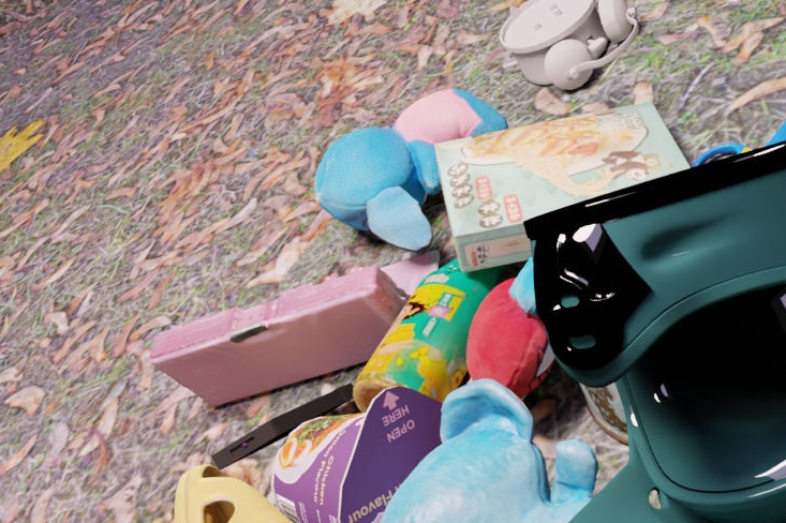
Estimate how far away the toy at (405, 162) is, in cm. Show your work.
Edge pixels: (452, 88), (358, 230)
True size across the view ~ 16.1 cm
Apparent size = sqrt((452 - 358)**2 + (230 - 88)**2) = 170 px
Focal length ~ 980 px
Distance = focal length * true size / apparent size = 980 * 16.1 / 170 = 92.8 cm
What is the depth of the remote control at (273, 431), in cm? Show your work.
Edge pixels: (212, 462), (352, 389)
True size across the view ~ 11.9 cm
Apparent size = sqrt((352 - 212)**2 + (462 - 389)**2) = 158 px
Distance = focal length * true size / apparent size = 980 * 11.9 / 158 = 73.8 cm
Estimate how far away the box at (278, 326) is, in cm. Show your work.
Edge pixels: (150, 357), (437, 268)
True size across the view ~ 26.2 cm
Apparent size = sqrt((437 - 150)**2 + (357 - 268)**2) = 300 px
Distance = focal length * true size / apparent size = 980 * 26.2 / 300 = 85.6 cm
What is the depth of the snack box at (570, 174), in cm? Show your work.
Edge pixels: (446, 212), (689, 161)
True size across the view ~ 20.1 cm
Apparent size = sqrt((689 - 446)**2 + (212 - 161)**2) = 248 px
Distance = focal length * true size / apparent size = 980 * 20.1 / 248 = 79.4 cm
